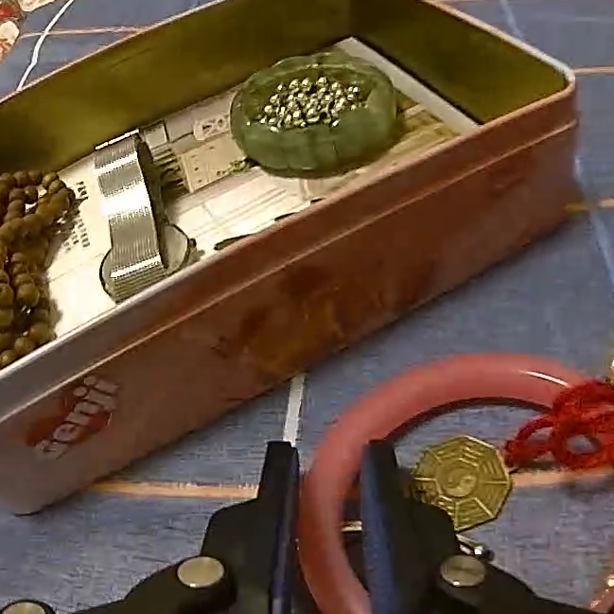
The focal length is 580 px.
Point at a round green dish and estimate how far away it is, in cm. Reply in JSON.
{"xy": [315, 115], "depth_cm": 19.8}
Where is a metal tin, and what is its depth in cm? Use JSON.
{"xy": [194, 345], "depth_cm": 12.8}
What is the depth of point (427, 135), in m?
0.206
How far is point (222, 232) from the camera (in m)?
0.193
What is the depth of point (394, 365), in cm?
15.1
